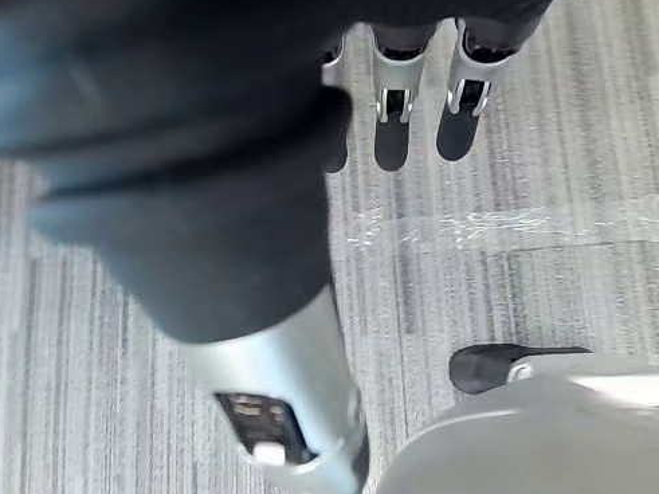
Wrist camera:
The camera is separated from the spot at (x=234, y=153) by 4.4 cm.
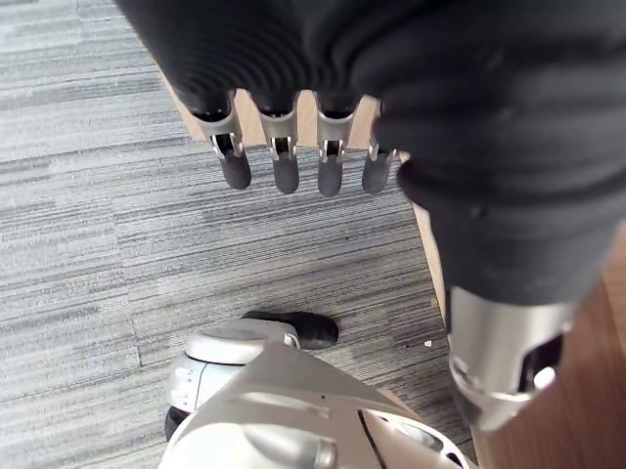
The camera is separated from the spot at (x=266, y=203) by 60.0 cm.
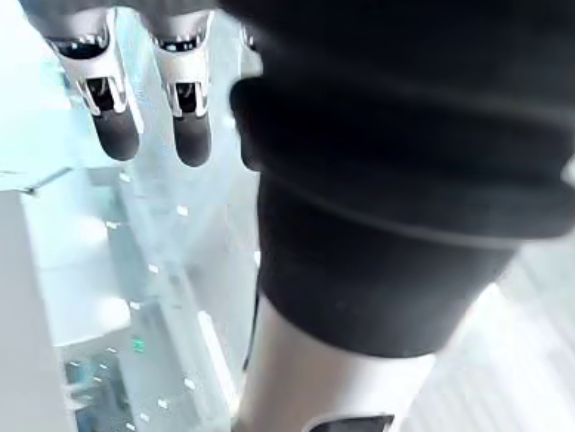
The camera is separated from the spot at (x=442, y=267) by 8.9 cm.
